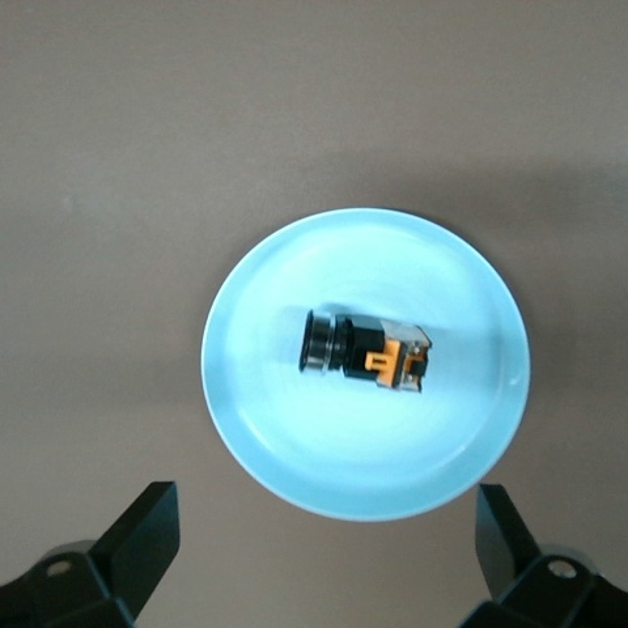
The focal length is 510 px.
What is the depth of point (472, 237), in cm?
28.3
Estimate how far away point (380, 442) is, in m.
0.309
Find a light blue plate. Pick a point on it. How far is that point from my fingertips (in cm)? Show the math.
Where the fingertips would meet: pixel (326, 511), depth ≈ 16.4 cm
Light blue plate: pixel (344, 448), depth ≈ 31.2 cm
Forward = object depth − fingertip depth = 31.2 − 16.4 = 14.8 cm
Right of the fingertips ≈ 0.2 cm
Down from the fingertips ≈ 1.7 cm
Total distance = √(forward² + right² + down²) = √(14.8² + 0.2² + 1.7²) = 14.9 cm
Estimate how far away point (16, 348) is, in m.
0.316
